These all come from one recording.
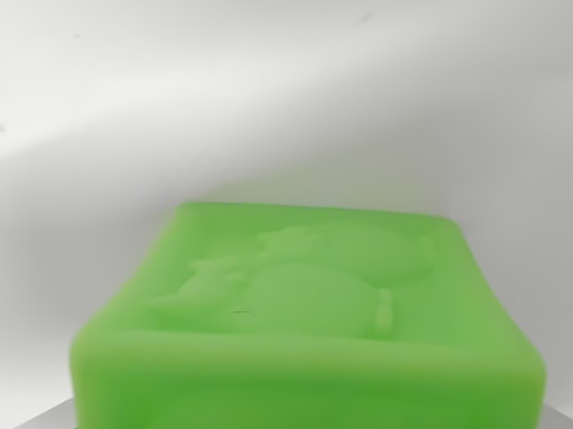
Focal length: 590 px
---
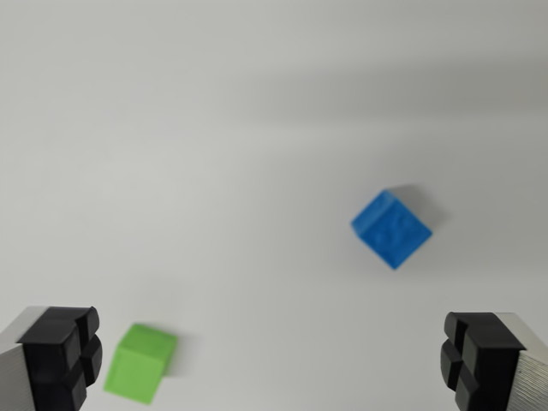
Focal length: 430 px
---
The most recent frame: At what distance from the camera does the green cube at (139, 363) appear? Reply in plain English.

Along the camera's viewing axis, the green cube at (139, 363) is 43.8 centimetres out.

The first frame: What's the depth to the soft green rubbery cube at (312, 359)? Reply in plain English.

Along the camera's viewing axis, the soft green rubbery cube at (312, 359) is 7.0 centimetres out.

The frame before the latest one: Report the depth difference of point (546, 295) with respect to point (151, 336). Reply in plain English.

The depth of point (546, 295) exceeds that of point (151, 336) by 3.8 centimetres.

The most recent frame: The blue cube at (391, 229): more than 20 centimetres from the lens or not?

Yes.

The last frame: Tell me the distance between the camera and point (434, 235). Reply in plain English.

As far as I can tell, point (434, 235) is 46.5 centimetres from the camera.

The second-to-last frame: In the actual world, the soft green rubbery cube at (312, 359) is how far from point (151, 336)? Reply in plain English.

Straight-line distance, the soft green rubbery cube at (312, 359) to point (151, 336): 2.0 centimetres.

